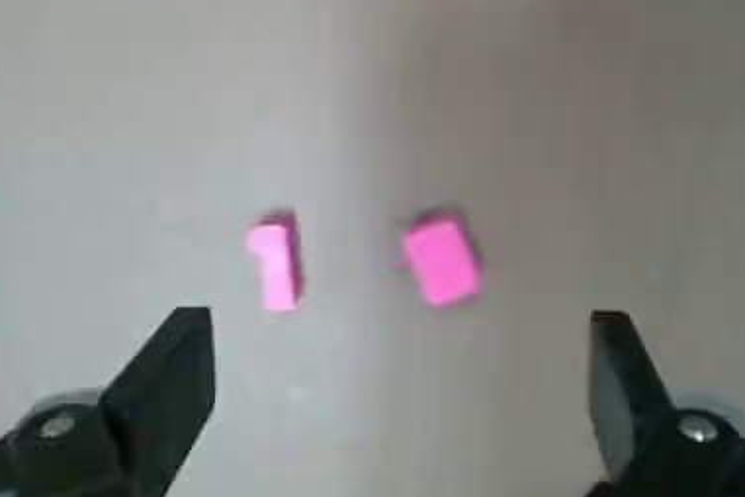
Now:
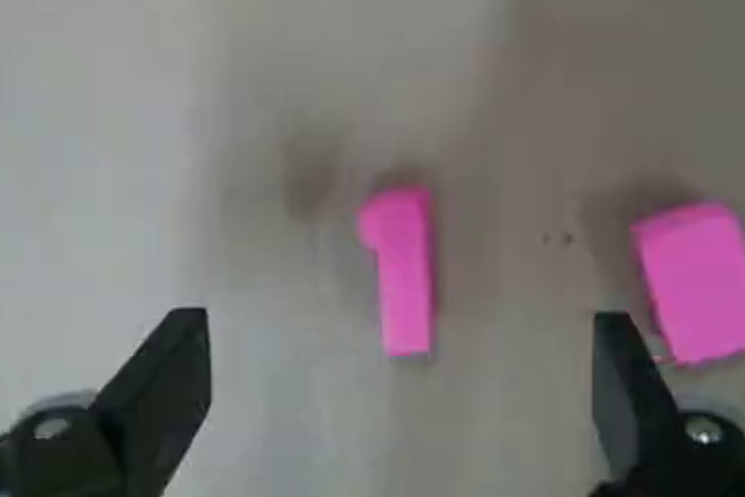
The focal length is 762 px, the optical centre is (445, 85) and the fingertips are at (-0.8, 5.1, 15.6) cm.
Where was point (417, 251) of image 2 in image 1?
[285, 254]
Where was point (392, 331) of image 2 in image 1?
[270, 300]
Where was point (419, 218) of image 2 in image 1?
[285, 234]
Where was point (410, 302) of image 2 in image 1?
[282, 283]
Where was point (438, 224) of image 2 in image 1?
[298, 237]
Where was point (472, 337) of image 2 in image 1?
[321, 300]
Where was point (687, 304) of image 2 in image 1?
[432, 272]
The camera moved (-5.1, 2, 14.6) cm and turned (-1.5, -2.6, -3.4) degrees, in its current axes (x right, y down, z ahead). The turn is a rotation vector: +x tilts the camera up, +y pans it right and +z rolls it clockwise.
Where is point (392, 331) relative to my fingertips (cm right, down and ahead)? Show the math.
Same point in image 1: (270, 300)
Lens distortion: small
Corrected for the turn = (270, 300) rotated by (1.5, 2.6, 3.4) degrees = (295, 267)
Parallax in x = 295 − 392 = -97 px
Pixels from centre = 295 − 445 = -150 px
Depth = (focal length × move right − pixels from centre × move ahead) / parallax = (762 × (-5.1) − (-150) × 14.6) / (-97) = (-3886.2 − (-2190)) / (-97) = -1696.2 / (-97) = 17.5 cm
Right of the camera = (x − centre x) × depth / focal length = (392 − 445) × 17.5 / 762 = -1.2 cm
Down from the camera = (y − centre y) × depth / focal length = (331 − 85) × 17.5 / 762 = 5.6 cm
Offset = (right, down, depth) − fingertips = (-1.2, 5.6, 17.5) − (-0.8, 5.1, 15.6) = (-0.4, 0.5, 1.9) cm
Would the fingertips close on that exact spot? no
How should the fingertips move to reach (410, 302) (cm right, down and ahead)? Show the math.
Same point in image 1: (282, 283)
Lens distortion: small
Corrected for the turn = (282, 283) rotated by (1.5, 2.6, 3.4) degrees = (308, 251)
Parallax in x = 308 − 410 = -102 px
Pixels from centre = 308 − 445 = -137 px
Depth = (focal length × move right − pixels from centre × move ahead) / parallax = (762 × (-5.1) − (-137) × 14.6) / (-102) = (-3886.2 − (-2000.2)) / (-102) = -1886 / (-102) = 18.5 cm
Right of the camera = (x − centre x) × depth / focal length = (410 − 445) × 18.5 / 762 = -0.8 cm
Down from the camera = (y − centre y) × depth / focal length = (302 − 85) × 18.5 / 762 = 5.3 cm
Offset = (right, down, depth) − fingertips = (-0.8, 5.3, 18.5) − (-0.8, 5.1, 15.6) = (0.0, 0.2, 2.9) cm
Would the fingertips close on that exact spot? no
